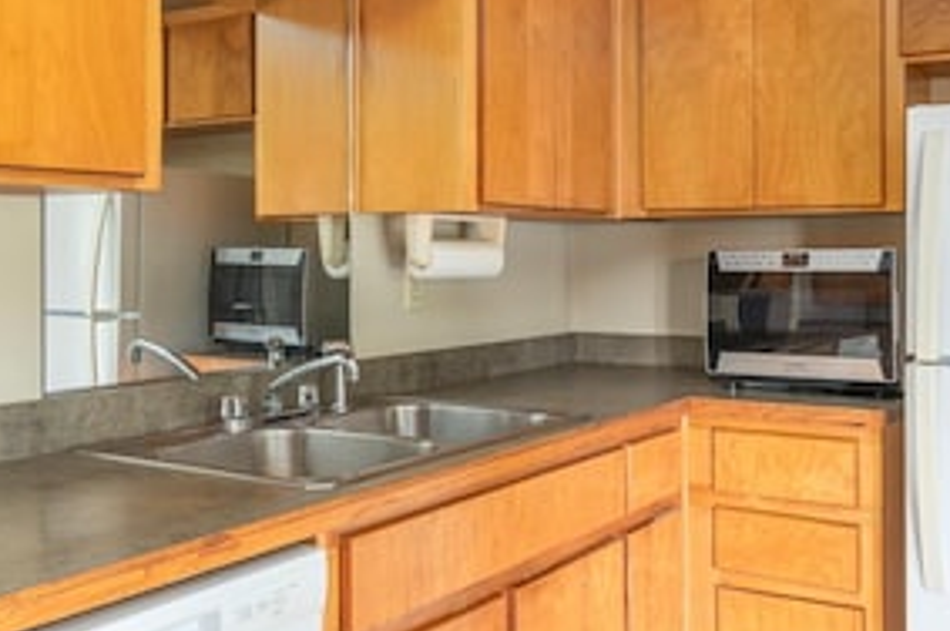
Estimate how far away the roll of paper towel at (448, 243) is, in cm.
273.0
